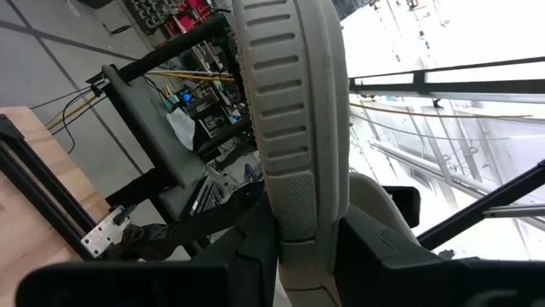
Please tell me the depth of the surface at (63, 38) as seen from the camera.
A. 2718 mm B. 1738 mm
A
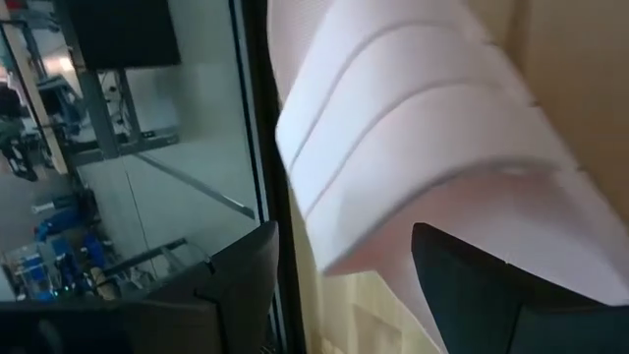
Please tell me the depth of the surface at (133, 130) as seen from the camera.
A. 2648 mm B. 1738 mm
A
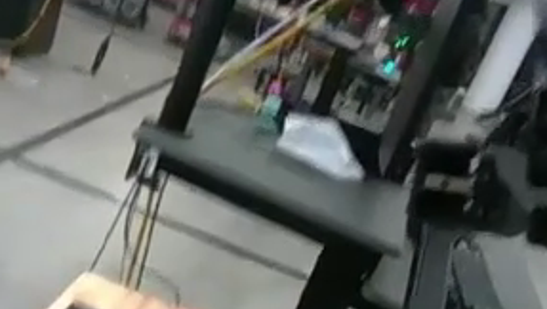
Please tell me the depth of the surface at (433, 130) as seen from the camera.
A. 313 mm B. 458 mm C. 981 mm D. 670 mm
B
